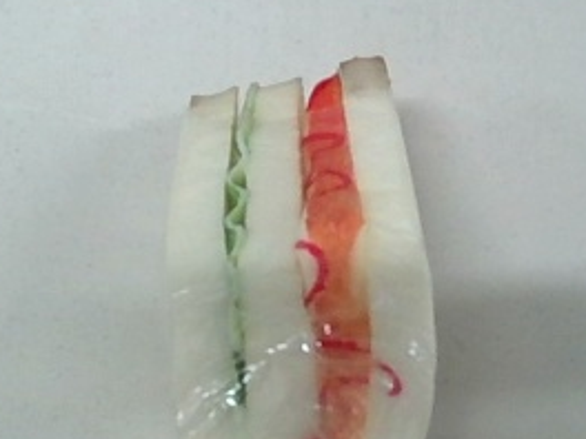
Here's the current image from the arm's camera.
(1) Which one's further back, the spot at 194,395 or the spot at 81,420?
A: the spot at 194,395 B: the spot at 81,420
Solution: B
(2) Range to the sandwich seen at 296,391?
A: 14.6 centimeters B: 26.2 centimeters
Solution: A
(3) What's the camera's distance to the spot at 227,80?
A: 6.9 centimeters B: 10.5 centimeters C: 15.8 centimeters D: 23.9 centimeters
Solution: D
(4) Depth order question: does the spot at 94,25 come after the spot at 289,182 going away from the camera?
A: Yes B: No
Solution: A
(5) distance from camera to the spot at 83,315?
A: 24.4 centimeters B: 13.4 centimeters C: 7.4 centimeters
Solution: A
